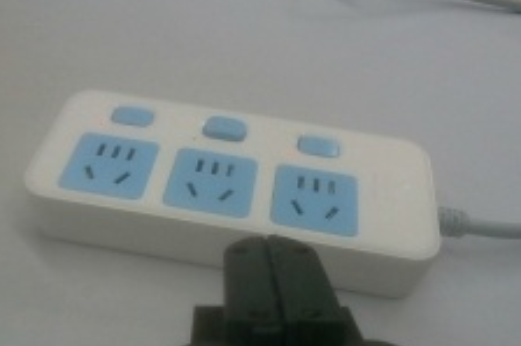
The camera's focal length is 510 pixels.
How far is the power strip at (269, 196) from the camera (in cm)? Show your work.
True size: about 16.4 cm
Edges: (36, 156), (435, 225)
Apparent size = sqrt((435 - 36)^2 + (225 - 156)^2) = 405 px
Distance = focal length * true size / apparent size = 510 * 16.4 / 405 = 20.7 cm
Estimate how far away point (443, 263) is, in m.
0.23
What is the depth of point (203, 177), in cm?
20.6
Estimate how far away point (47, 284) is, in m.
0.20
